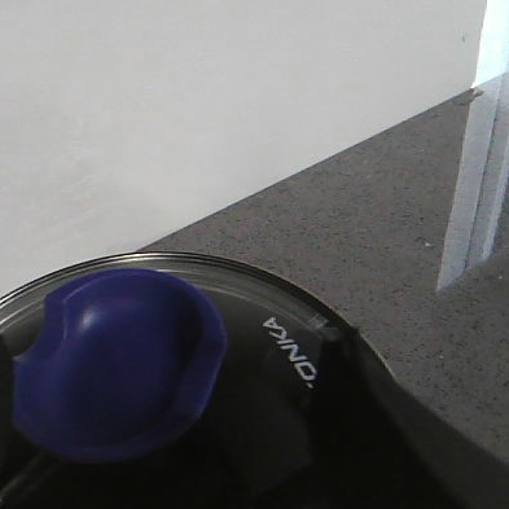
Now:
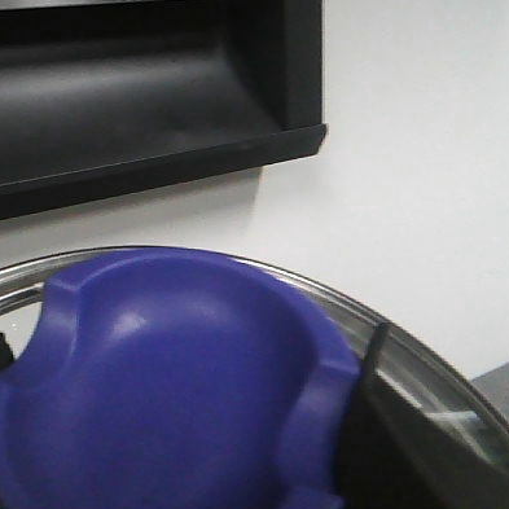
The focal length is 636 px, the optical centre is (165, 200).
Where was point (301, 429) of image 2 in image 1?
moved
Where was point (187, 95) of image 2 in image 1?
out of view
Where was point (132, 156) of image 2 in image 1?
out of view
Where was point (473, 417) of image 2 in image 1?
on the gripper
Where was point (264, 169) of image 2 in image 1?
out of view
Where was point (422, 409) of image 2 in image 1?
on the gripper
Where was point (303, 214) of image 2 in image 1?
out of view
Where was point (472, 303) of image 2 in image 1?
[403, 42]
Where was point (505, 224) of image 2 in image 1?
out of view
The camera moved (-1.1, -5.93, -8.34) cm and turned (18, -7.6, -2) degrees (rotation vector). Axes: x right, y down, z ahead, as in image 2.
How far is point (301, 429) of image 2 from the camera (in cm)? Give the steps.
Match in image 1: it moved, so can't triangulate
Estimated depth ~ 10.0 cm
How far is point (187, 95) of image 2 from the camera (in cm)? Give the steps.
Match in image 1: out of view, so can't triangulate
Estimated depth ~ 45.1 cm
